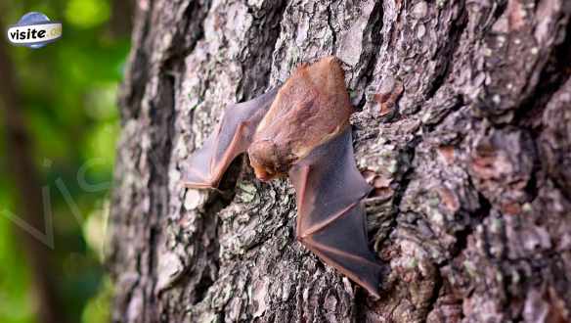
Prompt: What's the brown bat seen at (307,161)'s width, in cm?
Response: About 10.0 cm.

